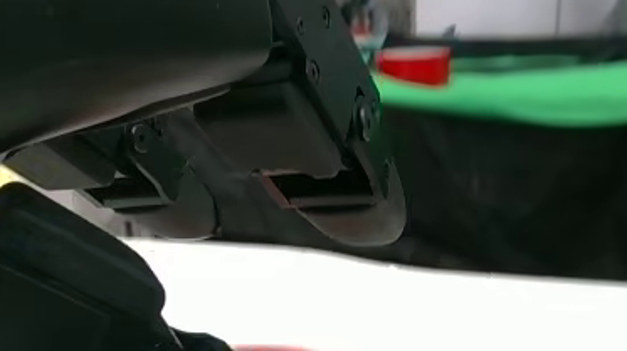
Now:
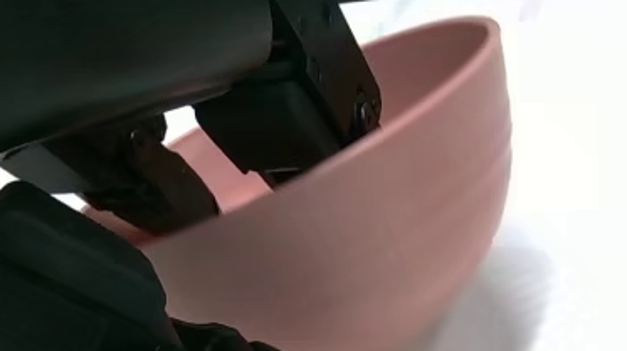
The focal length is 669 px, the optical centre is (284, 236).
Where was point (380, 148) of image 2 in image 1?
out of view
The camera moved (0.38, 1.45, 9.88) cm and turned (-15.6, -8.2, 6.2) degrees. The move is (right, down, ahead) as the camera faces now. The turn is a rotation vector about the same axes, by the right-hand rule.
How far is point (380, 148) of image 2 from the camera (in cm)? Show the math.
In image 1: out of view, so can't triangulate
Depth: about 11.8 cm
